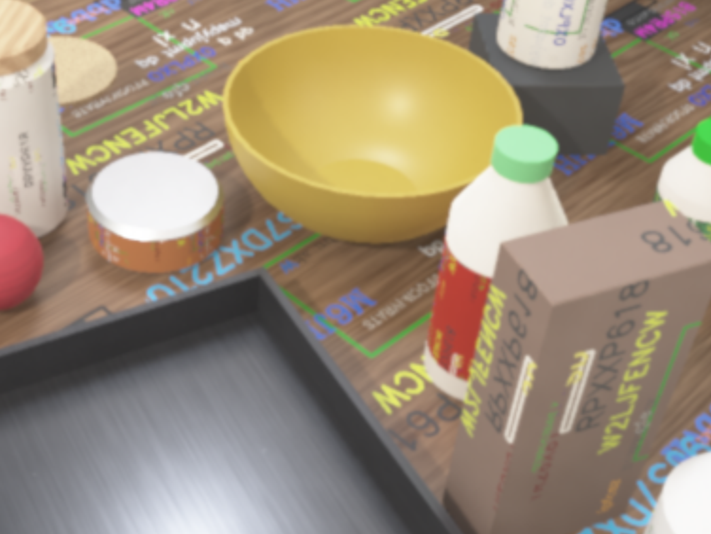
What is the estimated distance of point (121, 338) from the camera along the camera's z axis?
67.9 centimetres

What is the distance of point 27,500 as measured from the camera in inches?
23.87

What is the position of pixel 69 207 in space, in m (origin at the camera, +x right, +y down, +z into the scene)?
(-0.186, -0.039, 0.785)

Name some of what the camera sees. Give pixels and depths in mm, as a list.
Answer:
- can (156, 213): 734 mm
- box (575, 373): 532 mm

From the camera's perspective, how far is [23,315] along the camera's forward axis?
2.324ft

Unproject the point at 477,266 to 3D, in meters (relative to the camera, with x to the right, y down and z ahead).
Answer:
(0.061, 0.000, 0.629)

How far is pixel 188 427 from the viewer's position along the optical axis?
65.3 centimetres

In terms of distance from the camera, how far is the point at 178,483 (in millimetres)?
624

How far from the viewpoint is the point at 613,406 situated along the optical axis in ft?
1.85

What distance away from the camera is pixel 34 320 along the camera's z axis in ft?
2.31

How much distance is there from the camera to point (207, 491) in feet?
2.04
